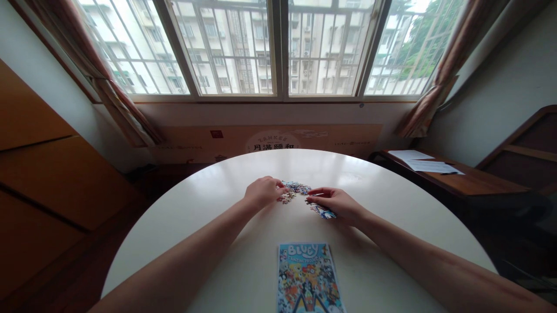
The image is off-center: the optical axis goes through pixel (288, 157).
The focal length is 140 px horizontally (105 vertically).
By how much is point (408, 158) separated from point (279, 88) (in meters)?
1.383

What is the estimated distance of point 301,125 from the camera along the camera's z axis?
140.0 cm

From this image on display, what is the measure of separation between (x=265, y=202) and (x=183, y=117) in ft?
4.716

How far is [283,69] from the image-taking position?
1.109m

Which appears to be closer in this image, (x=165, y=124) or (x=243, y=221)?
(x=243, y=221)

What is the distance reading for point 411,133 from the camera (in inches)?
55.63

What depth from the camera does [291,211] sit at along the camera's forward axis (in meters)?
0.355

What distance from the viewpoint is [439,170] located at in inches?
40.61

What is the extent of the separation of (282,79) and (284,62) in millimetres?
137

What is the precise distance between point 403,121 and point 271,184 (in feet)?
5.740

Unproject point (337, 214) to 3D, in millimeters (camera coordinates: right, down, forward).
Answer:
(104, 161, 294)

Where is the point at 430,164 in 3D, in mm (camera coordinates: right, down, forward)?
(1154, 75, 1130)

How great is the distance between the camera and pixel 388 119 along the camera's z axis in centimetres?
147.3

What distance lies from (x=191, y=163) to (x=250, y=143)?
2.530ft

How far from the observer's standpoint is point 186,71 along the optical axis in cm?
104.3

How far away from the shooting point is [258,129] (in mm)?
1371

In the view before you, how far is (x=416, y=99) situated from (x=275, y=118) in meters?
1.392

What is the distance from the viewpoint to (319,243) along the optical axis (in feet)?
0.903

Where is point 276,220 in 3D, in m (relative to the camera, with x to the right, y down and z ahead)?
(-0.030, 0.203, 0.336)
